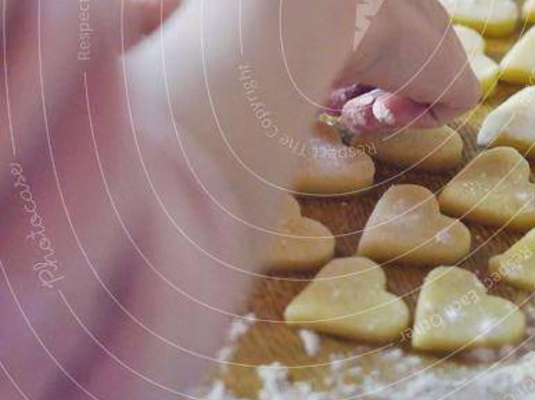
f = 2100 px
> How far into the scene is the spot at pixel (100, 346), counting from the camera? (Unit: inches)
Roughly 29.6 in.
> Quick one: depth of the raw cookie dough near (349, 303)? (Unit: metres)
Roughly 0.765 m.
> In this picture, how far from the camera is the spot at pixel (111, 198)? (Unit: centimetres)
Roughly 74.6 cm.
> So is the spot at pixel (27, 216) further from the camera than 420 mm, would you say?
Yes.
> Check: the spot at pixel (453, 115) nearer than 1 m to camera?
Yes.
